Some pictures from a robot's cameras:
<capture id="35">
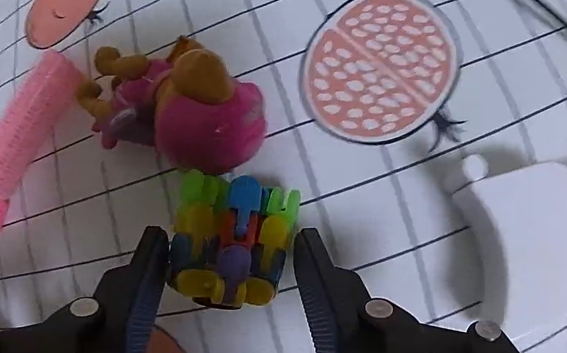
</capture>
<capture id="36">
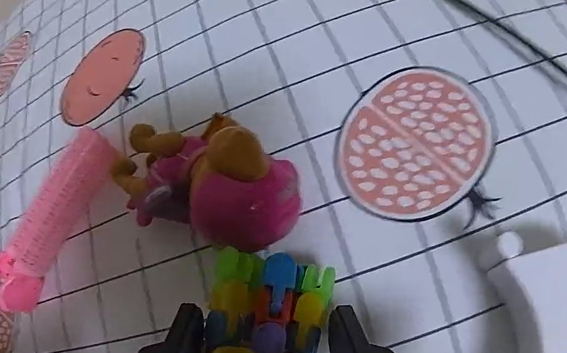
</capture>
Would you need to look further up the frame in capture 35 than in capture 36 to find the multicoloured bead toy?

yes

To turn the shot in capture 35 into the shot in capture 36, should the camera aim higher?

yes

